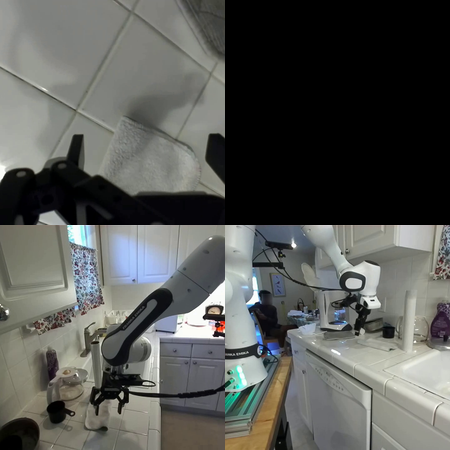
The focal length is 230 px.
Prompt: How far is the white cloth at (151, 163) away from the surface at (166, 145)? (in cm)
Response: approx. 2.6 cm

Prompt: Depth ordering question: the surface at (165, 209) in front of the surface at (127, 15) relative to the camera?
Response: yes

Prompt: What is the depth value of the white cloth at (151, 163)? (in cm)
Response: approx. 24.8 cm

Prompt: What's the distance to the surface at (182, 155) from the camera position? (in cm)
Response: approx. 25.6 cm

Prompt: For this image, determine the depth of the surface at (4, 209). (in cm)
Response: approx. 8.4 cm

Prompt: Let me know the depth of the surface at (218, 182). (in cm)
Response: approx. 28.0 cm

